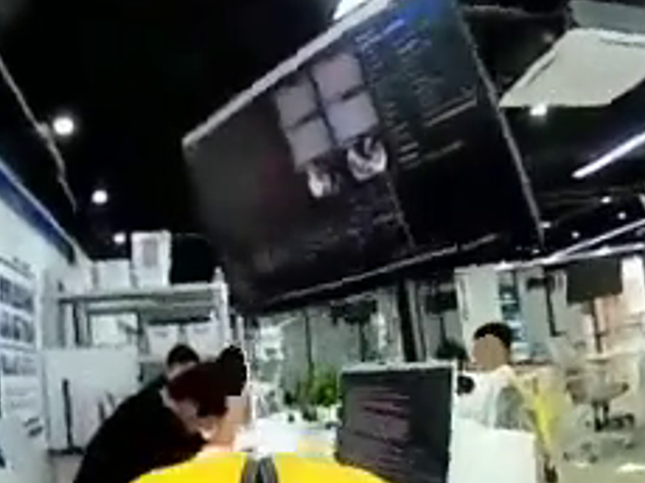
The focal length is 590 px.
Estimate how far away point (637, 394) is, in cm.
368.0
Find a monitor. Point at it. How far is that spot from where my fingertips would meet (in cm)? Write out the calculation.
Where the fingertips would meet: at (303, 430), depth: about 12.8 cm
Monitor: at (360, 167), depth: about 78.4 cm
Ahead = object depth - fingertip depth = 78.4 - 12.8 = 65.6 cm
Right of the fingertips: about 13.1 cm
Down from the fingertips: about -8.5 cm
Total distance = sqrt(ahead^2 + right^2 + down^2) = sqrt(65.6^2 + 13.1^2 + (-8.5)^2) = 67.4 cm
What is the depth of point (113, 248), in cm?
523.9
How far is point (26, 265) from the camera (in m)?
4.024
